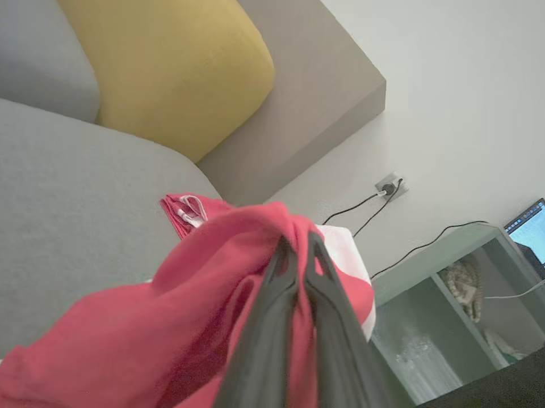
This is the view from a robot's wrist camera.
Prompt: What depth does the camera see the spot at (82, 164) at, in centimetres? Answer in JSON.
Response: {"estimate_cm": 39.4}

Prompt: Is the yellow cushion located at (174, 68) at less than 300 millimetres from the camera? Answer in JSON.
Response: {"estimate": false}

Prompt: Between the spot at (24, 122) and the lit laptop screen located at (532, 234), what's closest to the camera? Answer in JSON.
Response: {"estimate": "spot at (24, 122)"}

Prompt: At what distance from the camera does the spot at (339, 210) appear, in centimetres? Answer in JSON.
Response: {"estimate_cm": 99.7}

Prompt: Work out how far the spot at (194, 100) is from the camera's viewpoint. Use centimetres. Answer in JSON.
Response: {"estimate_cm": 70.1}

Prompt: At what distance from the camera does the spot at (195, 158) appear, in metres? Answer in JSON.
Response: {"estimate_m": 0.928}

